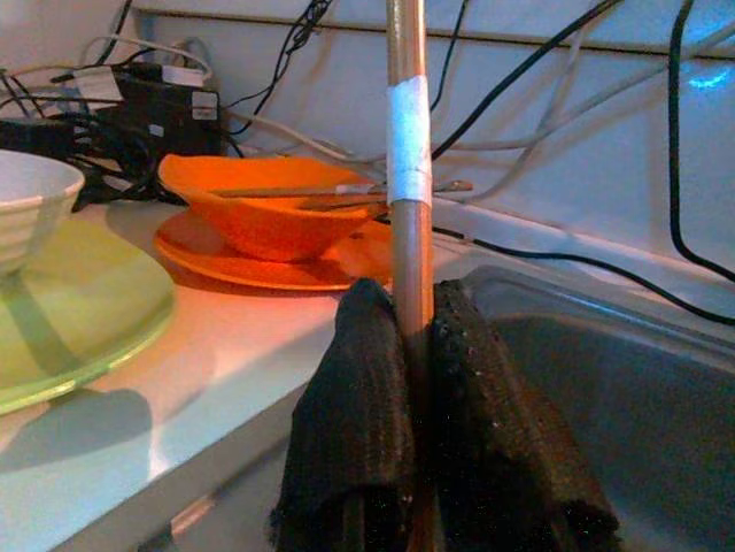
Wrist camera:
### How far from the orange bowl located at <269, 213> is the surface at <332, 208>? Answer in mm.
70 millimetres

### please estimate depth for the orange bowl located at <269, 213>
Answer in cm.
29.6 centimetres

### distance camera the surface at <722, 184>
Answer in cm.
35.2 centimetres

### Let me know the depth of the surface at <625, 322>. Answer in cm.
34.6 centimetres

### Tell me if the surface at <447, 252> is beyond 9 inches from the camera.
yep

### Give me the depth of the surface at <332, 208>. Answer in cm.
35.5 centimetres

